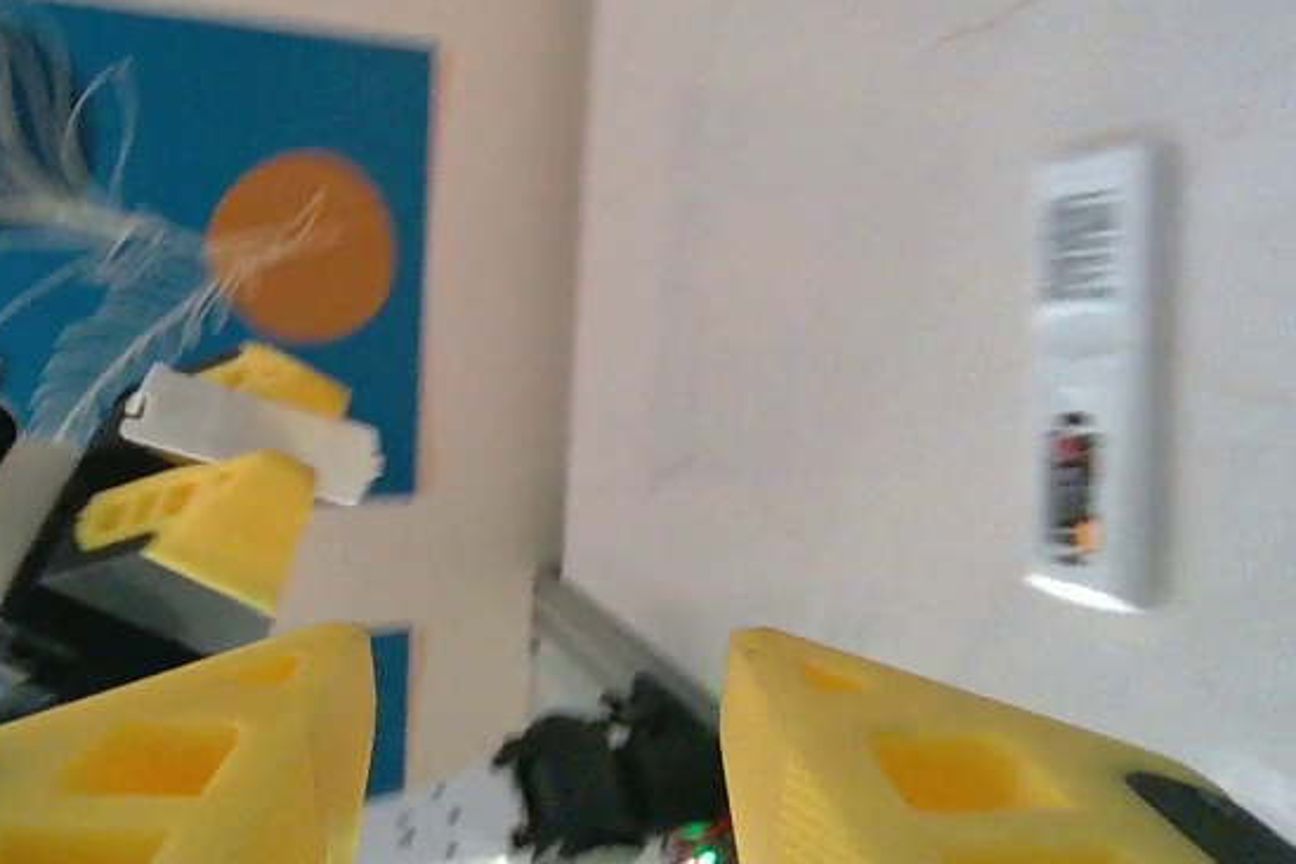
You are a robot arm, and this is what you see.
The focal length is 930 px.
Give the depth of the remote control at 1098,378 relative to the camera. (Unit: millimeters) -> 360 millimeters or so.
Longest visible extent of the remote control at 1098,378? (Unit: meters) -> It comes to about 0.181 meters.
